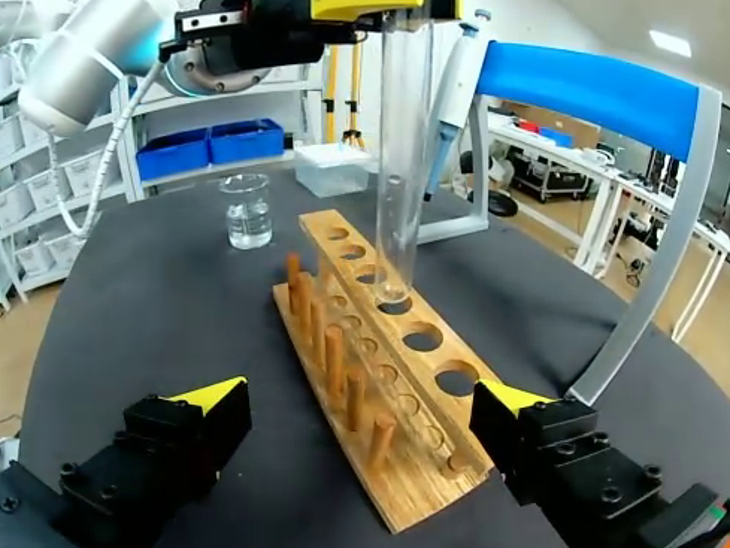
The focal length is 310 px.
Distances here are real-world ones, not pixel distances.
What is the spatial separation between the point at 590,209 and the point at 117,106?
4242 mm

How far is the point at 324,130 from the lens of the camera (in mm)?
1663

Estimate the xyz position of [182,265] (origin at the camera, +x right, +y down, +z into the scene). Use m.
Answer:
(-0.229, -0.011, 0.350)

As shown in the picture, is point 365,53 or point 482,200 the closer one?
point 482,200

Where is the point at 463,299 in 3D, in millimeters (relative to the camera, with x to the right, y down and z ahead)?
(103, 26, 318)

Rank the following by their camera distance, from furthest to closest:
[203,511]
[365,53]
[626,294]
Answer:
[365,53]
[626,294]
[203,511]

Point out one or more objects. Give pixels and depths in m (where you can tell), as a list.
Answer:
- glass beaker (245,212)
- pipette (454,102): 0.274 m
- wooden rack (379,374): 0.220 m
- clear test tube (402,148)

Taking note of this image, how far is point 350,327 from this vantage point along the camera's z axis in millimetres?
262

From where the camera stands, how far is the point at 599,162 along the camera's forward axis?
1275mm

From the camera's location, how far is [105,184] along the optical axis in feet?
4.211

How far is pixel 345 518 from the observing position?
0.143 m

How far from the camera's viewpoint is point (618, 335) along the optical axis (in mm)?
173

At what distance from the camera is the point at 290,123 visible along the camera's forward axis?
209.1 centimetres

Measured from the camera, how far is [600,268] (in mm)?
1841

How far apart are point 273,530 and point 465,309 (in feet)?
0.843

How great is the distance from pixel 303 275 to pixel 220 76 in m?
0.175

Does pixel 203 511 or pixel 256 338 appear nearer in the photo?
pixel 203 511

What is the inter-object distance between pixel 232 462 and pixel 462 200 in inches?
21.02
